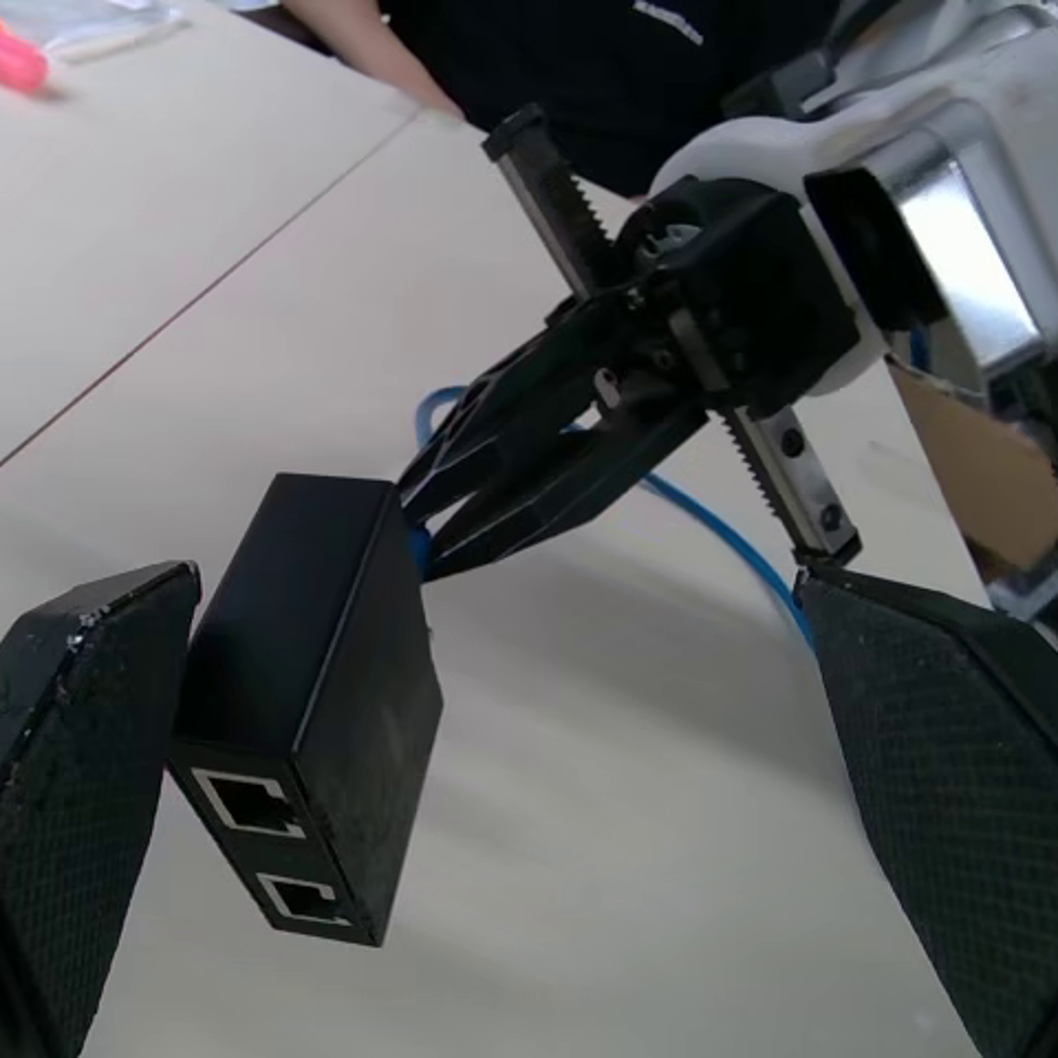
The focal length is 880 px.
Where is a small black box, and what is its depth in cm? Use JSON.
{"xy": [314, 706], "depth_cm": 9.6}
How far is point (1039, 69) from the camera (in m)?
0.11
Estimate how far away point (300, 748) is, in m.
0.09
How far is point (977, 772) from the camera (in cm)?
6.9
